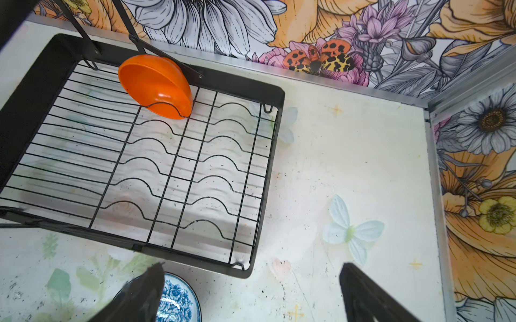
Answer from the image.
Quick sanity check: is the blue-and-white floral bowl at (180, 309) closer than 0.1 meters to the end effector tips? No
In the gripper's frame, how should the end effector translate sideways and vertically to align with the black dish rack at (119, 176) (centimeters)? 23 centimeters left and 6 centimeters down
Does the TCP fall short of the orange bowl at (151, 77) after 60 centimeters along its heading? No
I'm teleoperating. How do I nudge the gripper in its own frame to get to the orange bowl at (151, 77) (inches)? 6 inches left, 3 inches up and 11 inches forward
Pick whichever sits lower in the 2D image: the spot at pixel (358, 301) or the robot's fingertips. The spot at pixel (358, 301)
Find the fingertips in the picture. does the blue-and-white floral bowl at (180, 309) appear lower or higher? Lower
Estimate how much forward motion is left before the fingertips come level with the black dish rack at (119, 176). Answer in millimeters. About 216 millimeters
